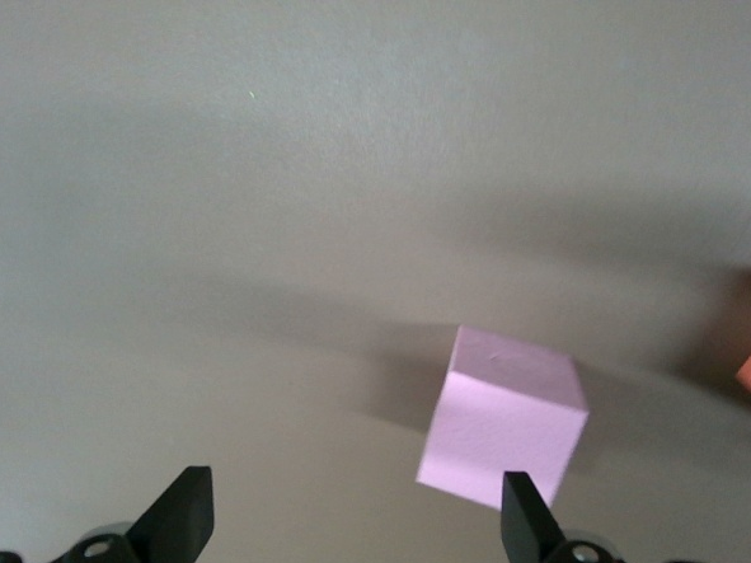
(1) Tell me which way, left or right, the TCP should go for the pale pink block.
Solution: Right
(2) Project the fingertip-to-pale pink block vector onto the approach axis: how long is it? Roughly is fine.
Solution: 49 mm
